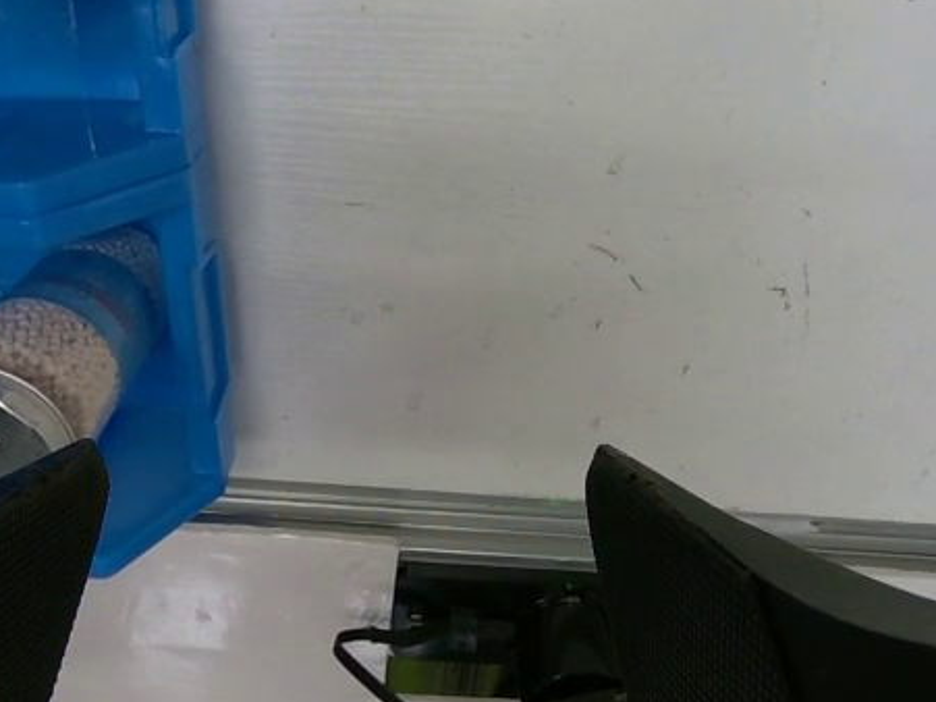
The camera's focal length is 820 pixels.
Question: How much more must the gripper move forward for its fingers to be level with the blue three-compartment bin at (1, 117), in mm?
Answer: About 194 mm.

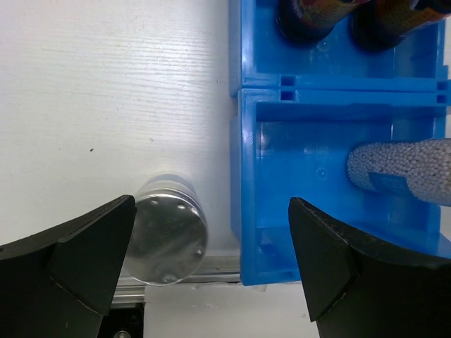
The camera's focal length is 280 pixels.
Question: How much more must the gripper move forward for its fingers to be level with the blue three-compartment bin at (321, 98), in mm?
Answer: About 97 mm.

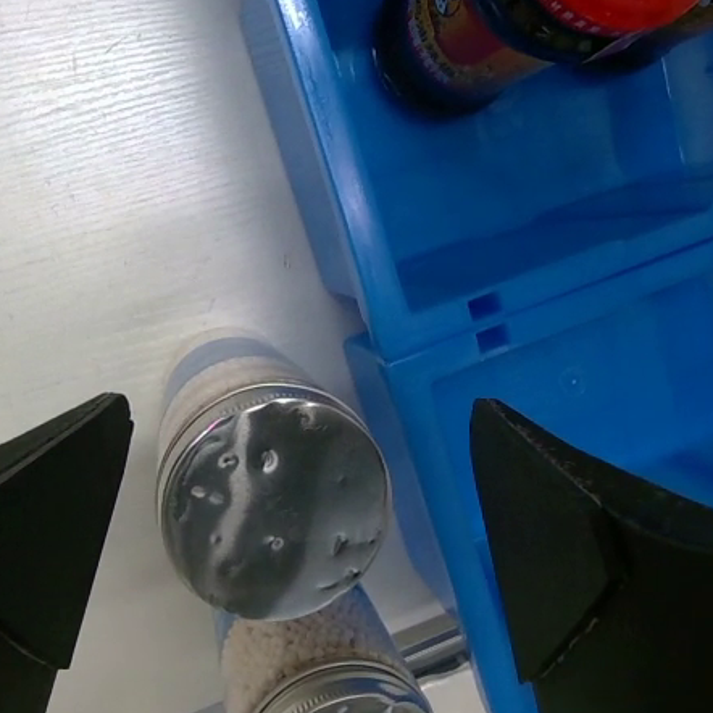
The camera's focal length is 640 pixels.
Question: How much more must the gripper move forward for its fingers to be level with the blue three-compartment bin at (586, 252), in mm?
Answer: About 71 mm.

